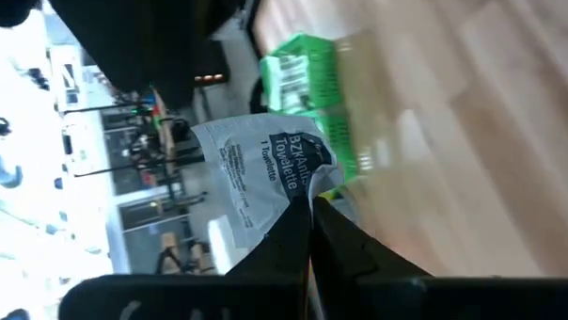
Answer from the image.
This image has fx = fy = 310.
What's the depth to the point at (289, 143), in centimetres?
11.5 centimetres.
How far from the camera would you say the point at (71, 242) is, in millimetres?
3673 millimetres.
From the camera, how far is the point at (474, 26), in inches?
10.3 inches.
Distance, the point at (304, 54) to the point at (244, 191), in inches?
13.4 inches.
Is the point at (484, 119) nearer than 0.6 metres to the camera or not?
Yes.
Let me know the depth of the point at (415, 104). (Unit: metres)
0.333 metres.
